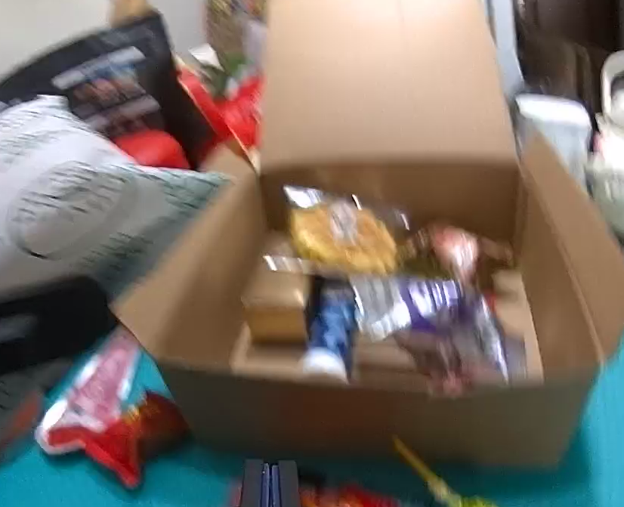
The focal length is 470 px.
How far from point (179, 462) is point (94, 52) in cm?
37.6

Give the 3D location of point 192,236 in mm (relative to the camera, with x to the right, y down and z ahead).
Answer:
(-82, -13, 314)

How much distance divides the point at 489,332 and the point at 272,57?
0.341m

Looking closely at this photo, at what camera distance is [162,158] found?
0.354m

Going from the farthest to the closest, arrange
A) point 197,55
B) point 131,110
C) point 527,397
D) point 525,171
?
point 197,55
point 131,110
point 525,171
point 527,397

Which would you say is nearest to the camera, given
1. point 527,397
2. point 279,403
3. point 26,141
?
point 26,141

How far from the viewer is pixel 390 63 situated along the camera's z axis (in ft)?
1.377

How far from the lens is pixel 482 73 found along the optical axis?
1.299 ft

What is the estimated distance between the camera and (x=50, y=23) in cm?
48.4

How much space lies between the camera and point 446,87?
0.400 metres

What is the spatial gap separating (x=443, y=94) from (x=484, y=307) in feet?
0.716

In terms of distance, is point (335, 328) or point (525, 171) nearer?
point (335, 328)

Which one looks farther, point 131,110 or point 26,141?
point 131,110

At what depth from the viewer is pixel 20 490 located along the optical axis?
10.16 inches

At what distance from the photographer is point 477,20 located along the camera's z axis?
1.354 ft

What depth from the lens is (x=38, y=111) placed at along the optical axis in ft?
0.380

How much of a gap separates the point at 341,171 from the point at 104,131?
229 mm

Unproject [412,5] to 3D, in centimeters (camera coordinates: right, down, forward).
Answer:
(10.9, -26.5, 43.5)

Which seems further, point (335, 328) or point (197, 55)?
point (197, 55)

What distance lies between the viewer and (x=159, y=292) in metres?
0.265

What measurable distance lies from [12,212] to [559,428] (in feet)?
0.829

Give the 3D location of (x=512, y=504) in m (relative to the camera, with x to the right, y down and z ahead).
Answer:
(0.117, 0.133, 0.216)

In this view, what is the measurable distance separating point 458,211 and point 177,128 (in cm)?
27.6
